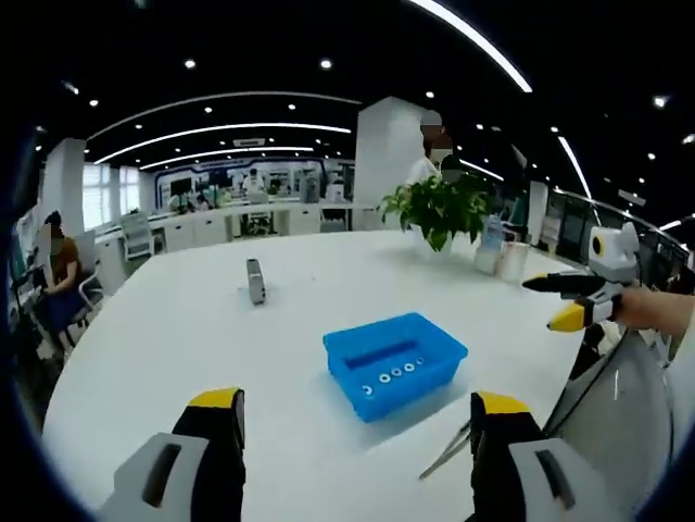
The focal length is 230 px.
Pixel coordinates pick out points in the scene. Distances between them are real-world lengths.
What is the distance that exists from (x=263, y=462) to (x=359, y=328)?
218 millimetres

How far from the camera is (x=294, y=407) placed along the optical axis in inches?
9.52

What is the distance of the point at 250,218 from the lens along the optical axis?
164.89 inches

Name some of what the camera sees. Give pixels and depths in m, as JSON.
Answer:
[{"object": "table", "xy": [217, 326], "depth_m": 0.369}, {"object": "tweezers", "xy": [446, 451], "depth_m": 0.188}]

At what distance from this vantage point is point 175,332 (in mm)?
328

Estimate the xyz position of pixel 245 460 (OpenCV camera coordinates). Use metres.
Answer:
(-0.119, 0.185, 0.160)

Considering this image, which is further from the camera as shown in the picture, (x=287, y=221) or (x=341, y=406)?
(x=287, y=221)

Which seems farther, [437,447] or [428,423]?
[428,423]

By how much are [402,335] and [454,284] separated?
0.351m

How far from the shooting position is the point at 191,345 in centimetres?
30.7

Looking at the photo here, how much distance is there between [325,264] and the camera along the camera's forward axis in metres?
0.716

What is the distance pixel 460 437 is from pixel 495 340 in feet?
0.786

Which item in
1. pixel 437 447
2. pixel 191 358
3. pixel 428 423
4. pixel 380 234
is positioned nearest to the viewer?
pixel 437 447

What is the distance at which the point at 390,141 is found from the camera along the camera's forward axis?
267.1 centimetres

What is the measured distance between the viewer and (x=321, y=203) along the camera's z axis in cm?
281.7

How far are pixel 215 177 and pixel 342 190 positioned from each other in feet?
11.372

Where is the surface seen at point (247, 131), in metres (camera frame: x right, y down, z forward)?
(-2.643, -3.490, 3.979)

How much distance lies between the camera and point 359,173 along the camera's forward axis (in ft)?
11.229
